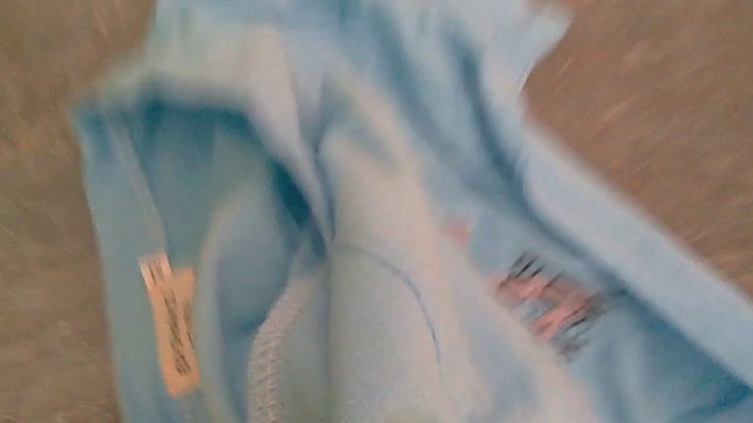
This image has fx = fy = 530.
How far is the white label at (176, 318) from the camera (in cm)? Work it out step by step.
Physical size ~ 5.5 cm
Edge pixels: (164, 254), (191, 391)
Size in pixels = sqrt((191 - 164)**2 + (391 - 254)**2) = 140 px
Distance = focal length * physical size / size in pixels = 530 * 5.5 / 140 = 20.8 cm
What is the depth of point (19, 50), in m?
0.210
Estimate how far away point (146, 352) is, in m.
0.206
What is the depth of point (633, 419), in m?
0.263
